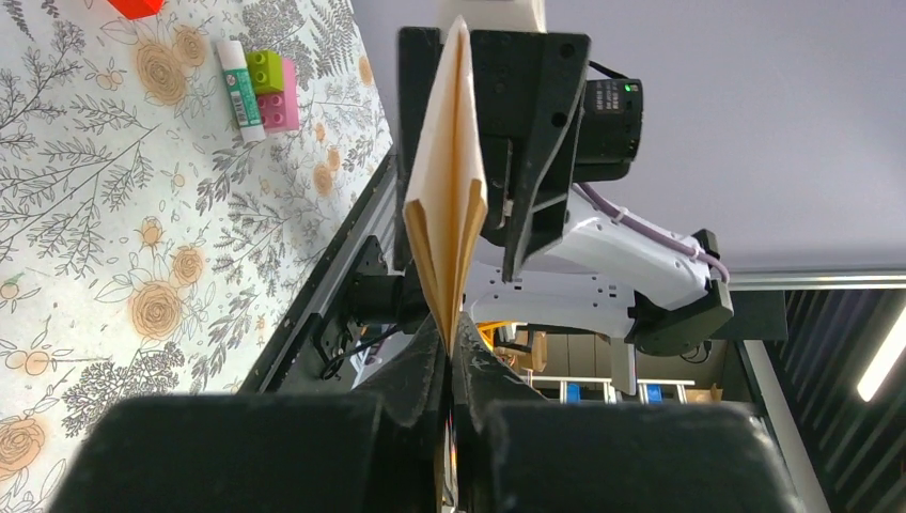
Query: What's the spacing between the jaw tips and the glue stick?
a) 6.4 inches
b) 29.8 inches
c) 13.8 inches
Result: c
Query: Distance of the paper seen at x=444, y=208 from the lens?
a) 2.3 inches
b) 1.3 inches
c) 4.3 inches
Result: c
